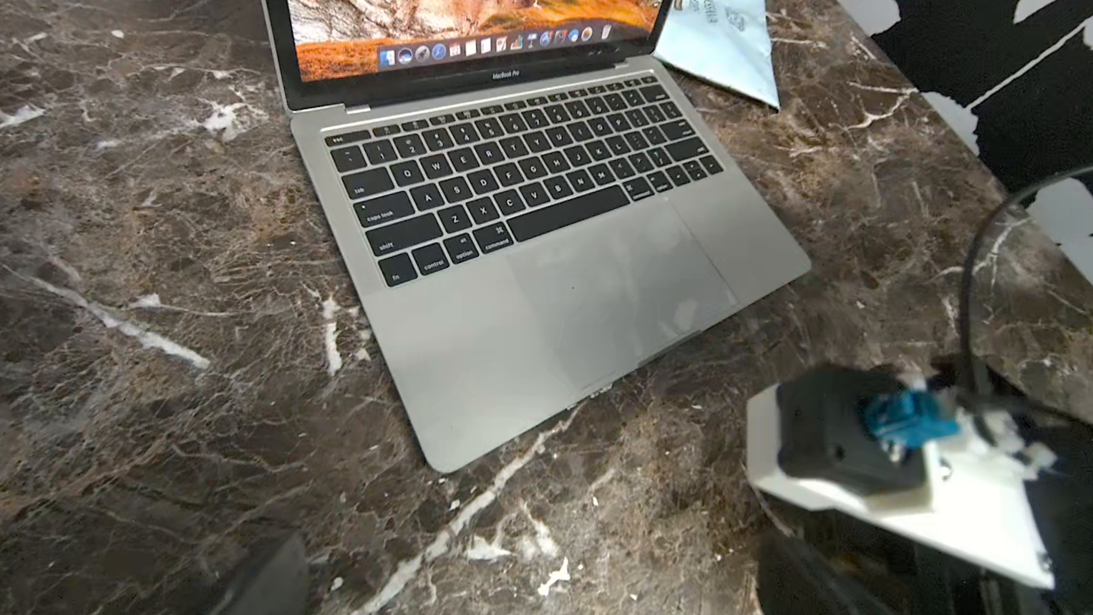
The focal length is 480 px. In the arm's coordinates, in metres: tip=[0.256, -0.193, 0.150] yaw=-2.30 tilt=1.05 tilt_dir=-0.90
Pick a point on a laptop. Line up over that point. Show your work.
Laptop: pixel (547, 312)
Where the gripper would land: (441, 583)
Offset right in the image: about 0.048 m
Offset up in the image: about 0.128 m
Image right, in the arm's axes = (cos(yaw), sin(yaw)) = (cos(-2.30), sin(-2.30)) = (-0.666, -0.746)
Image up, in the arm's axes = (-sin(yaw), cos(yaw)) = (0.746, -0.666)
Move = offset right * image right + offset up * image up = 0.048 * (-0.666, -0.746) + 0.128 * (0.746, -0.666) = (0.064, -0.121) m
Target = tip + move = (0.256, -0.193) + (0.064, -0.121) = (0.320, -0.314) m
Length of the move = sqrt(0.064^2 + (-0.121)^2) = 0.137 m
Lined up before the move (within 0.02 m)? 0.137 >= 0.02, so no
